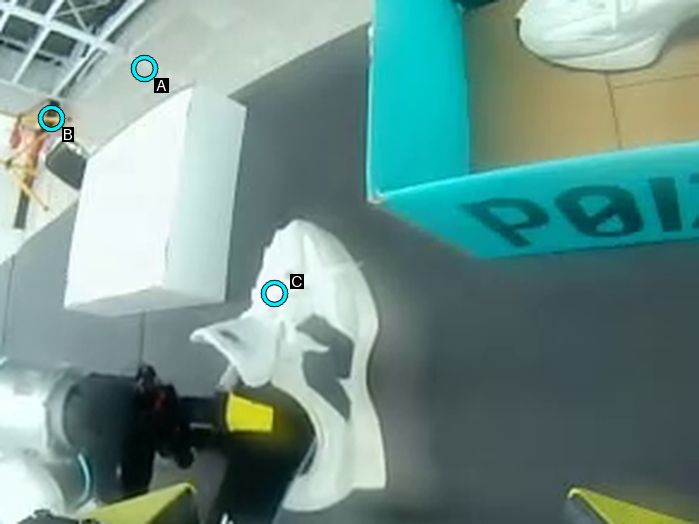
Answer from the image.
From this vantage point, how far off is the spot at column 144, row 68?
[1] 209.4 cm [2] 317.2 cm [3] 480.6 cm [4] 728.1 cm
2

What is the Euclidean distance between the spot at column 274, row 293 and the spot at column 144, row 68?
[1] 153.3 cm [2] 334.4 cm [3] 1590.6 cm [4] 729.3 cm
2

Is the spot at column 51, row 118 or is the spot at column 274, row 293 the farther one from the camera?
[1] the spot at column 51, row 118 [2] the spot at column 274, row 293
1

